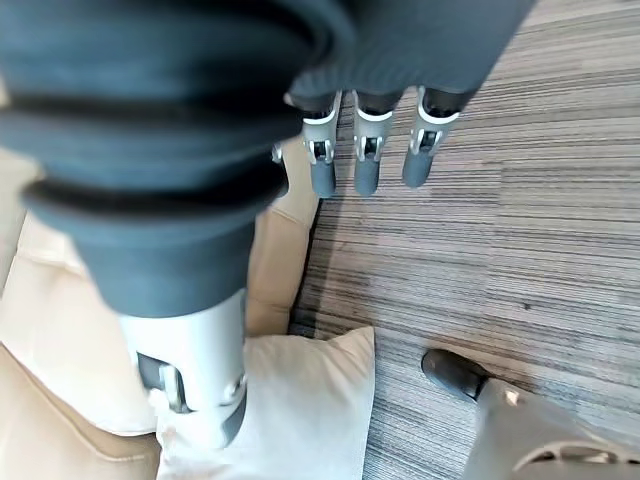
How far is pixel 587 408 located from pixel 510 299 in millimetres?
186

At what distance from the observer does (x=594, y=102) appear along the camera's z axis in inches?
21.60

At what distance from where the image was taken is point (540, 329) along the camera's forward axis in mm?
520

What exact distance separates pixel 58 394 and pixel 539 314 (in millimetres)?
760

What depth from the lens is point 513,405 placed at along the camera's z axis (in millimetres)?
375

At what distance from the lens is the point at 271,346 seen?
0.47 metres

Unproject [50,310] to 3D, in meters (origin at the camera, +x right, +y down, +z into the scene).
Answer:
(-0.420, 0.092, 0.517)

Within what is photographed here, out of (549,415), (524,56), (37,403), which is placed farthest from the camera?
(524,56)

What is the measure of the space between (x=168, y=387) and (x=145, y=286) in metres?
0.04

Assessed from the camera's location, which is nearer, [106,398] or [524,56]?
[106,398]

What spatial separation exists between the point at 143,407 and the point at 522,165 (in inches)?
28.72

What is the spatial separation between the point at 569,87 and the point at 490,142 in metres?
0.15

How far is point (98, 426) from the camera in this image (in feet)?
1.36

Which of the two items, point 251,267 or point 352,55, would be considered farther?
point 251,267

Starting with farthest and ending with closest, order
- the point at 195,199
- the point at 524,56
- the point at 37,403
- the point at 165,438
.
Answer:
the point at 524,56, the point at 37,403, the point at 165,438, the point at 195,199

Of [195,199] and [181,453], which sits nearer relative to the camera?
[195,199]

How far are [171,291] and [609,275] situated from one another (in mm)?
659

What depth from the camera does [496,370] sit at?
1.766ft

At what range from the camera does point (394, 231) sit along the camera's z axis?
2.209ft

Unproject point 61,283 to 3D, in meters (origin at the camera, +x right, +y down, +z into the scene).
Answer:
(-0.400, 0.047, 0.515)

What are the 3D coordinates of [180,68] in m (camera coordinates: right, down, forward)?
(-0.017, -0.025, 0.042)

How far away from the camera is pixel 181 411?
100 mm

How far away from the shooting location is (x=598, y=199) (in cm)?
51.9
